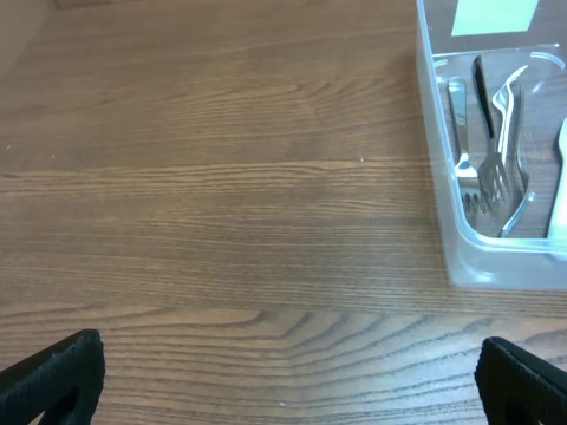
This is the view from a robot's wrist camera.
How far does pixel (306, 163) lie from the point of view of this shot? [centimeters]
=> 40.1cm
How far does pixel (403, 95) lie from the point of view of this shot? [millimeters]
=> 429mm
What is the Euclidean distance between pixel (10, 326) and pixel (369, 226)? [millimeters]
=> 347mm
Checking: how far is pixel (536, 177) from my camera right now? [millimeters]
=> 344mm
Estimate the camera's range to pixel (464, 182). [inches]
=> 13.9in
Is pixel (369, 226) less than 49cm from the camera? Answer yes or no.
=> Yes
